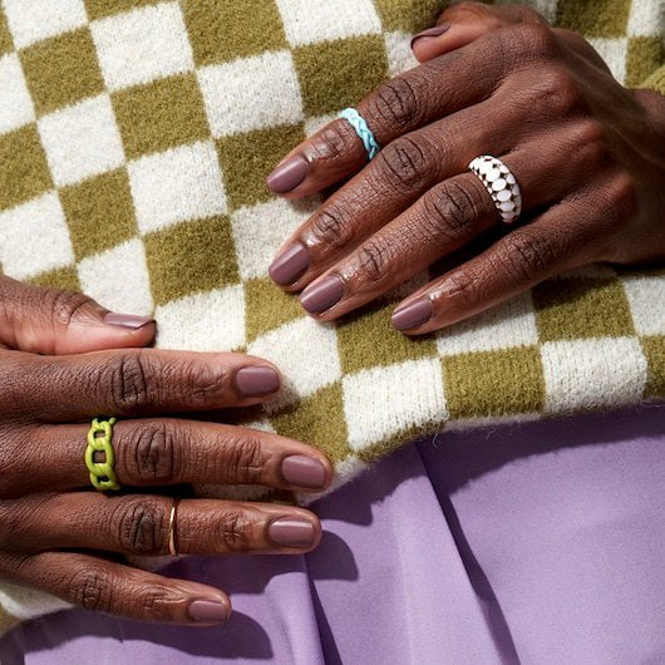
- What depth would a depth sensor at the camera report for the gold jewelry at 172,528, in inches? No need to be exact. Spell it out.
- Thirteen inches
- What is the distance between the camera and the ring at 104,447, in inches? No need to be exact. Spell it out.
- Thirteen inches
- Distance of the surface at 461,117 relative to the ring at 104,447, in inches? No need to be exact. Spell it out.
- Five inches
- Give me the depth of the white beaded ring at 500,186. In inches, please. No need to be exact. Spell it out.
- Twelve inches
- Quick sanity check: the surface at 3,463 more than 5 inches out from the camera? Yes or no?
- Yes
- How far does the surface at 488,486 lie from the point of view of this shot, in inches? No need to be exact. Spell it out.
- Thirteen inches
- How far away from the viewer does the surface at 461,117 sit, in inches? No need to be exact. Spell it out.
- Thirteen inches
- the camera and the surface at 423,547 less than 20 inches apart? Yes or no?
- Yes
